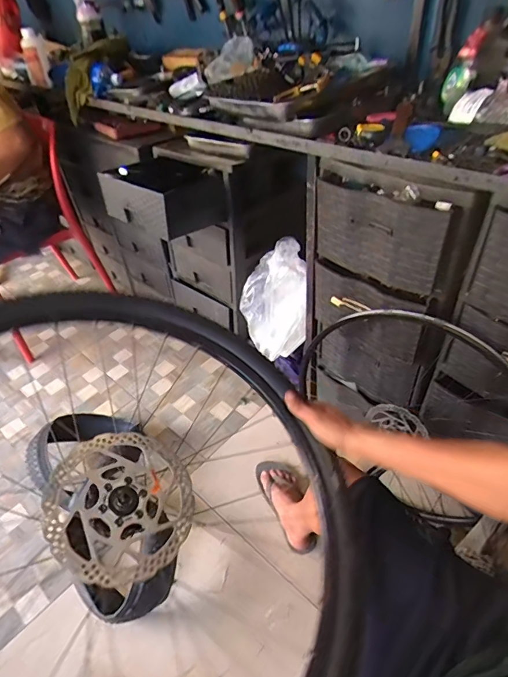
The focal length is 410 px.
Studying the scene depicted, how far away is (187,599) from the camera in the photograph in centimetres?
100.3

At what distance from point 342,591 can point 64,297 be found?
1.846 feet

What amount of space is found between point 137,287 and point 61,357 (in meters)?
0.45

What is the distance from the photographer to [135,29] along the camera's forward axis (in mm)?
1567

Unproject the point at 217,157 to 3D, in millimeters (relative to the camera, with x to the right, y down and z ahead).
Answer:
(-104, -509, 1162)

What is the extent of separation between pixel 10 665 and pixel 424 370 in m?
1.18

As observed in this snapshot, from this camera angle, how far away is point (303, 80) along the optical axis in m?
0.95

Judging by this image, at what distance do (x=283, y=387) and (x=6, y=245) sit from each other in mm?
1272

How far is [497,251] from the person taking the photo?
740 mm

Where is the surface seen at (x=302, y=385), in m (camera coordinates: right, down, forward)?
(0.143, 0.136, 1.206)

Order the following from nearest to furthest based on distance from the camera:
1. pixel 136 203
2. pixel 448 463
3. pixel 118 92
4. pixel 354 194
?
pixel 448 463 → pixel 354 194 → pixel 136 203 → pixel 118 92

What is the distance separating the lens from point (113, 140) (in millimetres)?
1384

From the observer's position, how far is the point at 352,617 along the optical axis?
1.688 ft

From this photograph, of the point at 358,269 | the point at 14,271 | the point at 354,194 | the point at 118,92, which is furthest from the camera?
the point at 14,271

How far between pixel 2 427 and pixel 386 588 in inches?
55.96

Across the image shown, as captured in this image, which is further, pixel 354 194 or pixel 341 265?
pixel 341 265

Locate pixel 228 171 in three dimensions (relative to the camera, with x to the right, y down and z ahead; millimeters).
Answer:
(-68, -453, 1119)

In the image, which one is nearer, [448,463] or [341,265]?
[448,463]

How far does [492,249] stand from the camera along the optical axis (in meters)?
0.75

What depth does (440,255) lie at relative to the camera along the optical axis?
2.622 ft

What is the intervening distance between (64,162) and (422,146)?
140.1 cm

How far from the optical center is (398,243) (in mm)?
818

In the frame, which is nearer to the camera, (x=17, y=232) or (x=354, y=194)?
(x=354, y=194)
